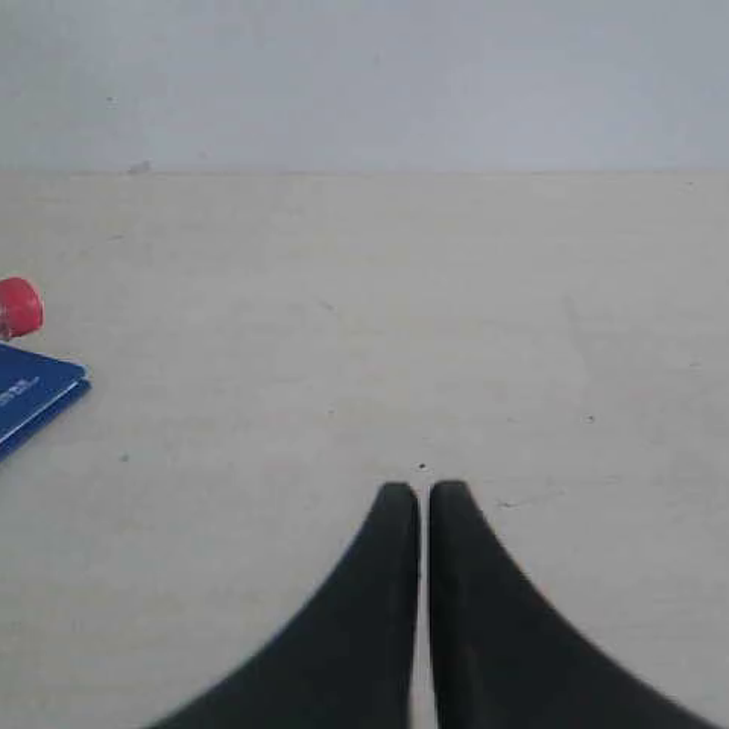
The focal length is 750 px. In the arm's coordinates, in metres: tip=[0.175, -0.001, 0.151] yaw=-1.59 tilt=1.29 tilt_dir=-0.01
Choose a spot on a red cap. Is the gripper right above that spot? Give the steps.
Red cap: at (14, 304)
Going straight down, the gripper lands: below the picture
Gap right in the picture ≈ -0.225 m
Gap up in the picture ≈ 0.266 m
Picture right, in the arm's axes = (cos(yaw), sin(yaw)) = (cos(-1.59), sin(-1.59)) = (-0.019, -1.000)
Picture up, in the arm's axes = (-sin(yaw), cos(yaw)) = (1.000, -0.019)
Move = gap right × picture right + gap up × picture up = -0.225 × (-0.019, -1.000) + 0.266 × (1.000, -0.019) = (0.270, 0.220) m
Target = tip + move = (0.175, -0.001) + (0.270, 0.220) = (0.445, 0.219) m
Length of the move = √(0.270² + 0.220²) = 0.348 m
Lined up (within 0.02 m)? 0.348 ≥ 0.02, so no
